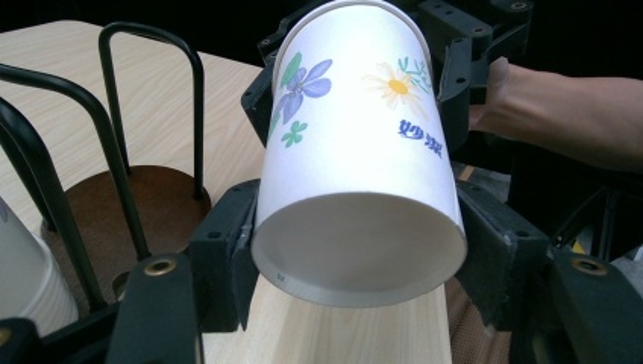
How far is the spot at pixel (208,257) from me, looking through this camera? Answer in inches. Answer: Approximately 2.6 inches
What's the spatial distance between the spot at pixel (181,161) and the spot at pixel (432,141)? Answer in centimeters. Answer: Approximately 28.0 centimeters
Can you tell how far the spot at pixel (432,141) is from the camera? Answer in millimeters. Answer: Approximately 76 millimeters
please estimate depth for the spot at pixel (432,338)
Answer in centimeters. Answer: Approximately 21.4 centimeters
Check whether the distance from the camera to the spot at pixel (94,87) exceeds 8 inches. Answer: Yep
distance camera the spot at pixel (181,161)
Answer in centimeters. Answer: Approximately 30.8 centimeters
